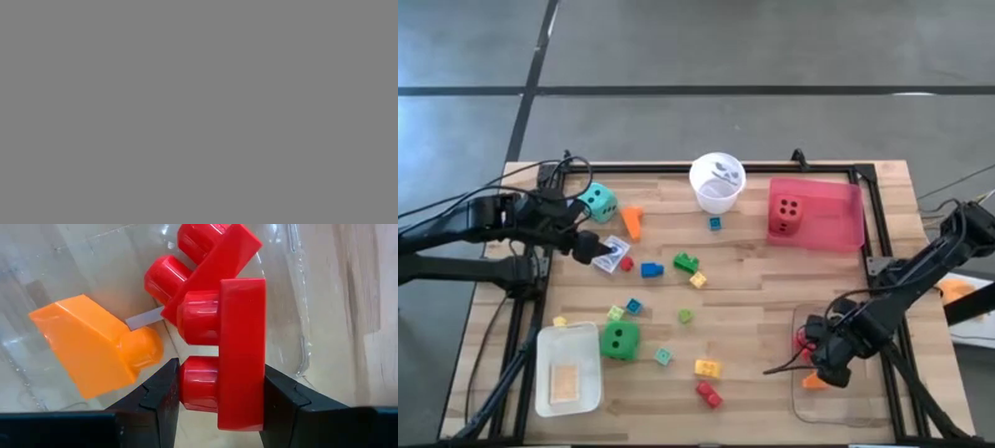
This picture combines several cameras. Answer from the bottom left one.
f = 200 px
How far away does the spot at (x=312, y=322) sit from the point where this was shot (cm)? About 15.0 cm.
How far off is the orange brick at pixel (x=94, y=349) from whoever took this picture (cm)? I'd estimate 12.1 cm.
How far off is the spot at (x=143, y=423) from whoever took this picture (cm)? I'd say 4.8 cm.
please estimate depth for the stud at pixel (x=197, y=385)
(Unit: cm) About 8.9 cm.
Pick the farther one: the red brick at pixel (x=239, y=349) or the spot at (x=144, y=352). the spot at (x=144, y=352)
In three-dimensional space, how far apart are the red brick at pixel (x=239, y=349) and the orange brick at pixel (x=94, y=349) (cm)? It's about 8.8 cm.
